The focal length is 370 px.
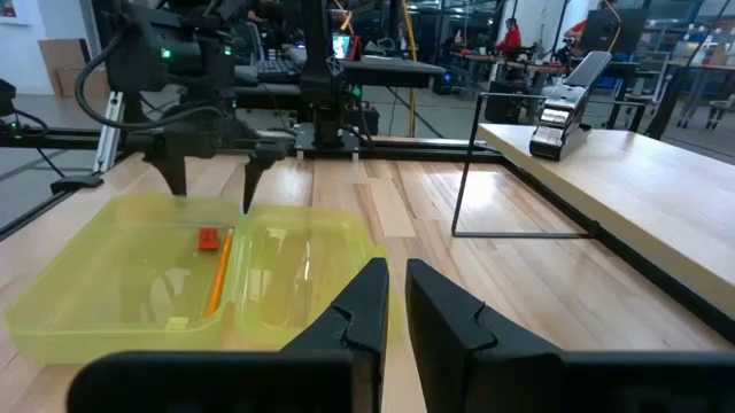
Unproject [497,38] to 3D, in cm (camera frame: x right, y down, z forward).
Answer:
(154.2, -198.7, 430.4)

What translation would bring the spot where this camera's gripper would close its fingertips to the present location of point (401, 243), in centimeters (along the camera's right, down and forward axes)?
(3.4, 2.6, 35.9)

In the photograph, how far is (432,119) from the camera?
11.640ft

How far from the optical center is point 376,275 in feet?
0.300

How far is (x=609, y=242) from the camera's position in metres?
0.510

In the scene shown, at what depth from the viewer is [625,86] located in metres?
3.457

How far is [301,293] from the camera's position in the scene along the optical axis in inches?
14.67

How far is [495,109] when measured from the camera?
323.8cm

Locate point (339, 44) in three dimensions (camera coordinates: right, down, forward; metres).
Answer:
(-0.079, -0.498, 1.119)

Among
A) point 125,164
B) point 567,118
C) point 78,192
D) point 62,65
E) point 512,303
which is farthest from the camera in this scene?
point 62,65

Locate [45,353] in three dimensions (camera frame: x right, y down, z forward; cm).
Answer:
(-22.3, 10.1, 25.6)

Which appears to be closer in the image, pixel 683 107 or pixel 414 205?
pixel 414 205

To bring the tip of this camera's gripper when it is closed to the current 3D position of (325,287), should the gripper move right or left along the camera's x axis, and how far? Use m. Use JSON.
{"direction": "left", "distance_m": 0.052}

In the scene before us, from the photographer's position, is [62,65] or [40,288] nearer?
[40,288]

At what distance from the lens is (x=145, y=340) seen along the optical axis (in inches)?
10.48

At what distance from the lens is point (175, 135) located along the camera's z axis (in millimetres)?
382

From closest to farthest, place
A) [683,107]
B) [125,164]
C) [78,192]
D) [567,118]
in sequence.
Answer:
[567,118] → [78,192] → [125,164] → [683,107]

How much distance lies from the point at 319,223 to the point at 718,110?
515.7 cm

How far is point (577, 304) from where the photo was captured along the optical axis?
1.266 feet

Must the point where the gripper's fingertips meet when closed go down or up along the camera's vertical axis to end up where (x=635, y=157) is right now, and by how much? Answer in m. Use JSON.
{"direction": "up", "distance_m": 0.066}

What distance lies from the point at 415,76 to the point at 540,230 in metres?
0.819

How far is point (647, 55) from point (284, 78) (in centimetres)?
411.3

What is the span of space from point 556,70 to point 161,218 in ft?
13.161

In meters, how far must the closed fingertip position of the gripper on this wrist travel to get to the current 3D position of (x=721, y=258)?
0.183

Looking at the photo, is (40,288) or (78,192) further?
(78,192)

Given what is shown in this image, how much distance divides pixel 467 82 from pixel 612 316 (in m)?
4.598

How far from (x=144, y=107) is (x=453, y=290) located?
758 millimetres
